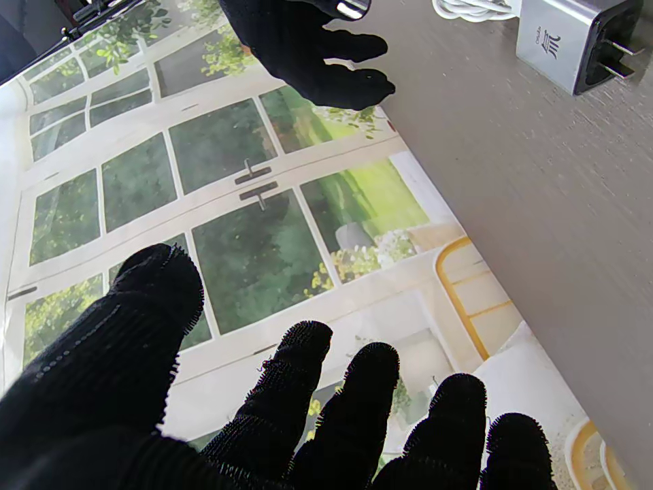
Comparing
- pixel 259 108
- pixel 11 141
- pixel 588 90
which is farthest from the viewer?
pixel 11 141

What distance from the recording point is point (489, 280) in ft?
1.784

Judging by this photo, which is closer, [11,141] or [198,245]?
[198,245]

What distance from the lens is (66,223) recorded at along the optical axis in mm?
709

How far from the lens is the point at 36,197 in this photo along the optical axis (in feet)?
2.501

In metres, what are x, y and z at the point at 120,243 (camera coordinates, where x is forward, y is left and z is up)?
(0.660, 0.380, 0.003)

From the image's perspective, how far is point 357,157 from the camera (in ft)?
2.185

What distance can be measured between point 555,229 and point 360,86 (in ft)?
0.699

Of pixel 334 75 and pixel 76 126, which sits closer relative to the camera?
pixel 334 75

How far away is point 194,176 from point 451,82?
0.480 metres

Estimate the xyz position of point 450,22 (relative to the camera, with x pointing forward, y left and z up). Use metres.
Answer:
(0.358, -0.113, 0.205)

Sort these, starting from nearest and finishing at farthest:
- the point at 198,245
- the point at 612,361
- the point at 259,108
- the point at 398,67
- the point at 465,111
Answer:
the point at 612,361, the point at 465,111, the point at 398,67, the point at 198,245, the point at 259,108

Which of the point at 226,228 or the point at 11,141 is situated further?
the point at 11,141

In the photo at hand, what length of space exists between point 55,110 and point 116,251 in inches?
19.80

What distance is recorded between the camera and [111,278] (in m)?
0.631

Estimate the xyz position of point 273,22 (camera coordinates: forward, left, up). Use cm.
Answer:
(25.7, 3.6, 15.1)

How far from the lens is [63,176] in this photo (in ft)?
2.533

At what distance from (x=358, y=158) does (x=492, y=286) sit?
303mm

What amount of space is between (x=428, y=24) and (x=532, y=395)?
45.0cm

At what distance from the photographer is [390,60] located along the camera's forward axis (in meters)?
0.560

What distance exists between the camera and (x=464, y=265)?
0.558 metres

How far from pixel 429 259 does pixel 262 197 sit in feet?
0.975

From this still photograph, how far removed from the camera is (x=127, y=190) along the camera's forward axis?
71.3 cm
